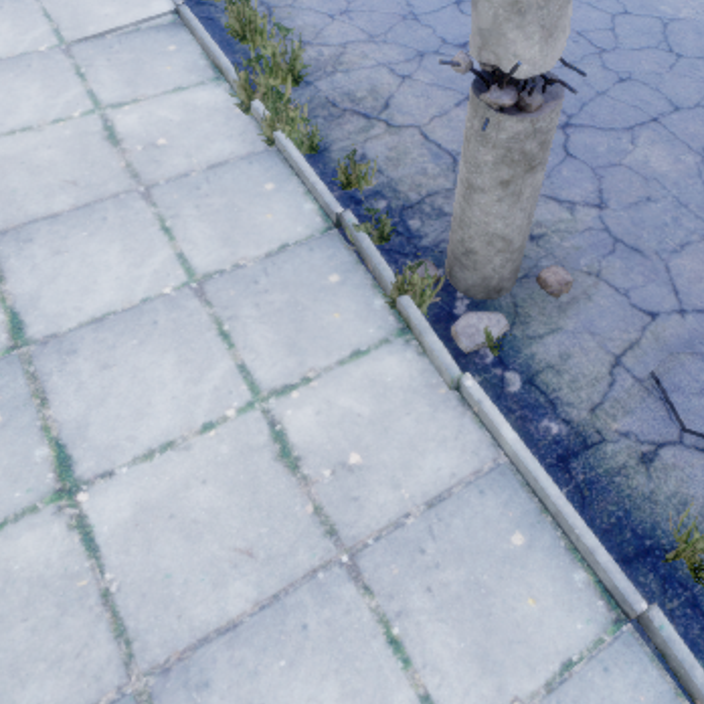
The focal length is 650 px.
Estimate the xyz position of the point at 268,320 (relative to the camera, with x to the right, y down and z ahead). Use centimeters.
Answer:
(-48, -21, 412)

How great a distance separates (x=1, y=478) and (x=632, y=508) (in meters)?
3.25

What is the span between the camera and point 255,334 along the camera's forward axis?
4064 mm

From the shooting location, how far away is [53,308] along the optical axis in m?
4.22

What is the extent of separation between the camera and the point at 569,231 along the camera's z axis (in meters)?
4.48

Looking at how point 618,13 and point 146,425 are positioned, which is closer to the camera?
point 146,425

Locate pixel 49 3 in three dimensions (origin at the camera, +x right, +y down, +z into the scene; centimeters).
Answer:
(-267, -317, 614)

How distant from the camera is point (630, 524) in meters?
3.30

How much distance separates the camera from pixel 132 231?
15.0ft

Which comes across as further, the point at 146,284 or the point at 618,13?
the point at 618,13

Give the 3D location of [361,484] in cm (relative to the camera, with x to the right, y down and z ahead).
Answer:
(8, 69, 350)

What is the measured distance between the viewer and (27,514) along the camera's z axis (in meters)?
3.51

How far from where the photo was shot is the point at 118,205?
471 cm

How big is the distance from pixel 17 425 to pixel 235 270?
4.83 feet

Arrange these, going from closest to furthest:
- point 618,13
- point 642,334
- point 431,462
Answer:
point 431,462
point 642,334
point 618,13

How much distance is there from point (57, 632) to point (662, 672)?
274 cm

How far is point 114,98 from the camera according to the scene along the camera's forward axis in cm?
539

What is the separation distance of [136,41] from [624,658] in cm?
594

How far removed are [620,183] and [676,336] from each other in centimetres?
148

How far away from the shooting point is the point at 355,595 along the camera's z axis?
3.20 meters

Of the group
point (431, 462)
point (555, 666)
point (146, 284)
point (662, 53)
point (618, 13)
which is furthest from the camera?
point (618, 13)

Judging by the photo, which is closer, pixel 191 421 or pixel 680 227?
pixel 191 421

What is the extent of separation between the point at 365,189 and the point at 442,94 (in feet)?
4.56
